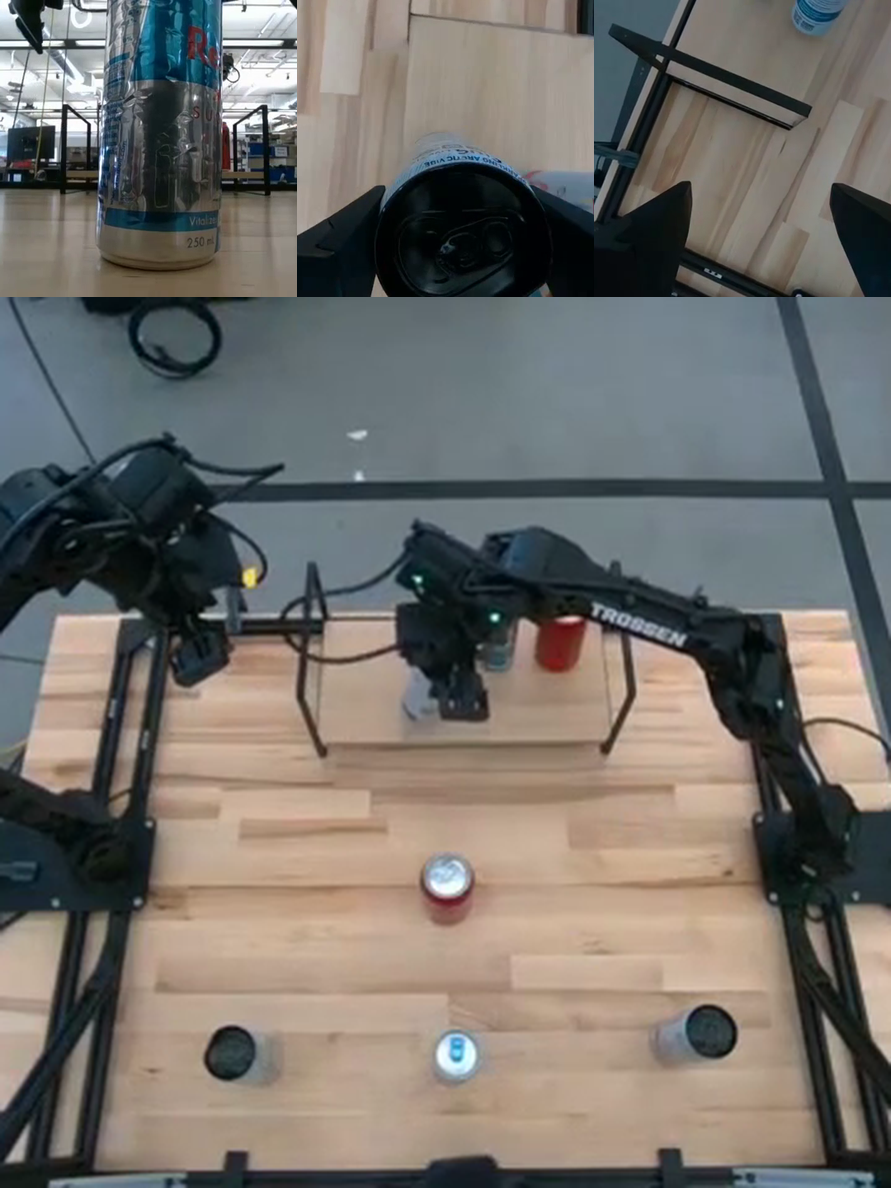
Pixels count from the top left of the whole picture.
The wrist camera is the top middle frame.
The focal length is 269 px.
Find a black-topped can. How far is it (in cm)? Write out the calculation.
Pixel: (460, 227)
Opposite edges: (379, 215), (544, 215)
Span in pixels = 544 - 379 = 165 px
Physical span ≈ 5.0 cm
Distance from the camera = focal length · physical span / span in pixels = 269 · 5.0 / 165 = 8.2 cm
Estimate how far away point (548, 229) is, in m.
0.08
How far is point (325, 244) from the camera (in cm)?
6.1
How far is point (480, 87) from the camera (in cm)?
26.0
